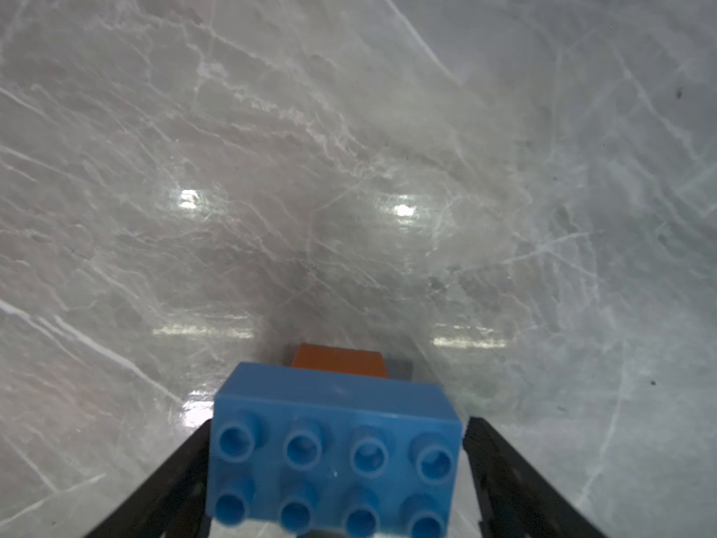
Input: how far away is the surface at (438,409) from the camera in this shot
Measure in cm.
Output: 8
Input: Checking: how far is the light-blue brick at (334,466) from my camera right now in cm?
Output: 8
Input: Tell me if the surface at (606,498) is farther away than the orange brick at (338,362). True or false?
Output: True.
Input: Please report the distance between the lens and the surface at (66,51). Measure in cm.
Output: 10
Input: Judging from the image, how far is the orange brick at (338,362) from the surface at (577,42) in cm?
Output: 13
Input: Any idea how far the light-blue brick at (334,466) is from the surface at (100,131) in cm?
Output: 13
Input: Tell me how far into the scene the surface at (577,42) sits, measured from the camera. Measure in cm.
Output: 11
